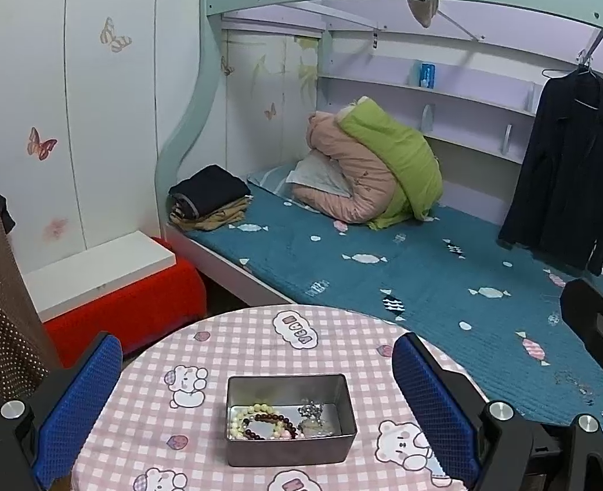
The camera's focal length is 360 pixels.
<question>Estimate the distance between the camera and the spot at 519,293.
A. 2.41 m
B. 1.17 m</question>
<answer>B. 1.17 m</answer>
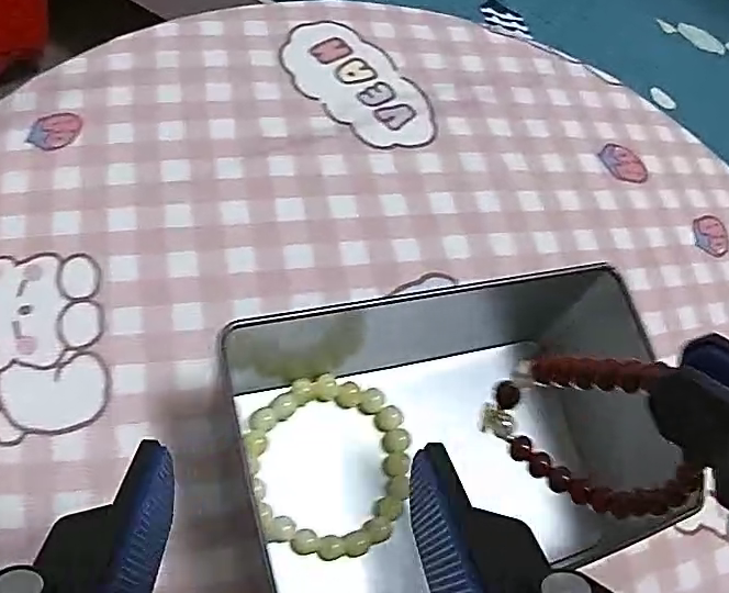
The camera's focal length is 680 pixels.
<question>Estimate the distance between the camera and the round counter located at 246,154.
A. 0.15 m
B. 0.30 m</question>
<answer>B. 0.30 m</answer>
